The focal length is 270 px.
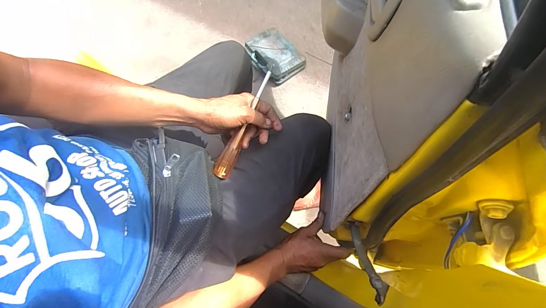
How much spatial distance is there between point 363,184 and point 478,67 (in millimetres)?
191

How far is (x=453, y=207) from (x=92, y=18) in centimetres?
162.3

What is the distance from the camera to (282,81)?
117.2 centimetres

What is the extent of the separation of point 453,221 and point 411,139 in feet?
0.438

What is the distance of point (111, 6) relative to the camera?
132.6 centimetres

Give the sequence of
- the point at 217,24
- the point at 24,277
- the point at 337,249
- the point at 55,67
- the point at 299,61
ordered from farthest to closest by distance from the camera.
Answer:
1. the point at 217,24
2. the point at 299,61
3. the point at 337,249
4. the point at 55,67
5. the point at 24,277

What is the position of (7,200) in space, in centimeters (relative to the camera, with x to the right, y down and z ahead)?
(-19.9, 3.5, 20.4)

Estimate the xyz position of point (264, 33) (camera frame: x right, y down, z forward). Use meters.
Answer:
(-0.039, -0.530, 1.206)

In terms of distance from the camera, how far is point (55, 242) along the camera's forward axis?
231 mm

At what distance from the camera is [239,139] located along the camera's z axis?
462 mm

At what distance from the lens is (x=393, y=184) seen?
280 mm

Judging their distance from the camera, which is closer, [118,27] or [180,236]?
[180,236]

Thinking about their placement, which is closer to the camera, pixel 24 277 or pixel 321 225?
pixel 24 277

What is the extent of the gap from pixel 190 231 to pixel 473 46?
367 mm

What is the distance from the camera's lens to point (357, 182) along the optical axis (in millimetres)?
358

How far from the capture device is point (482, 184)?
0.226 m

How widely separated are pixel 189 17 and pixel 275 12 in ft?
1.371

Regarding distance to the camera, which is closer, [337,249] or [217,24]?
[337,249]

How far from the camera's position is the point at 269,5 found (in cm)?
136.2

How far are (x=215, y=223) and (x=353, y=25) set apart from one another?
1.320ft

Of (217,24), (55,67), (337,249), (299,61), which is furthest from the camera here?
(217,24)

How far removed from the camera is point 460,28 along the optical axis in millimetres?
181

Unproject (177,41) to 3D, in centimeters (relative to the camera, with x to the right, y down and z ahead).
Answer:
(-45.4, -53.4, 130.2)
